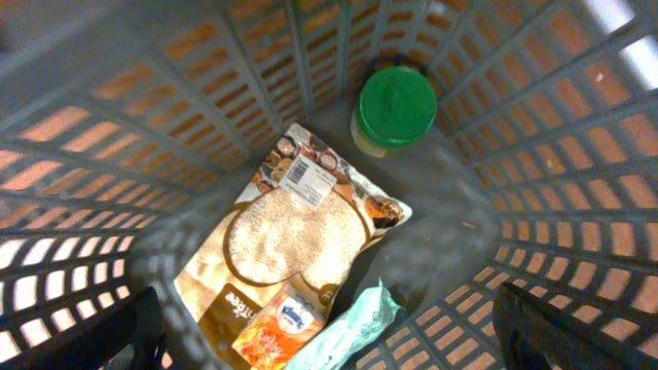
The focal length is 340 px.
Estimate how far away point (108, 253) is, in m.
0.306
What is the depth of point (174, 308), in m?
0.343
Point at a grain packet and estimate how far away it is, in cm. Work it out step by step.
Location: (312, 214)
Opposite edges: (214, 349), (352, 167)
Apparent size = √((352 − 214)² + (349 − 167)²) = 228 px
Real size ≈ 22.7 cm
Distance = focal length × real size ÷ apparent size = 340 × 22.7 ÷ 228 = 33.9 cm
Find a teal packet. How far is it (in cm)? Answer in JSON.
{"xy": [360, 325], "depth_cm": 29.0}
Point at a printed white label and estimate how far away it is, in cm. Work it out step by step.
Location: (306, 180)
Opposite edges: (289, 168), (327, 194)
Apparent size = √((327 − 289)² + (194 − 168)²) = 46 px
Real size ≈ 4.8 cm
Distance = focal length × real size ÷ apparent size = 340 × 4.8 ÷ 46 = 35.5 cm
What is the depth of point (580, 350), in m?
0.064
